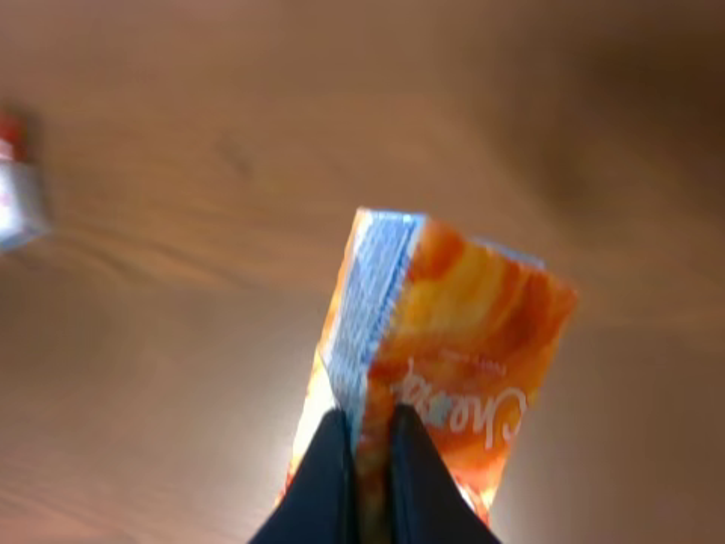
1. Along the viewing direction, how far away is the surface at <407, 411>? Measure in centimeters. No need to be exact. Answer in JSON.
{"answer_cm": 9}
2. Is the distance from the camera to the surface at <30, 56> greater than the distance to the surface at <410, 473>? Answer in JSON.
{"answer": true}
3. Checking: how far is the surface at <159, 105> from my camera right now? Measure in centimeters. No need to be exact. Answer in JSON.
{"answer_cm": 32}
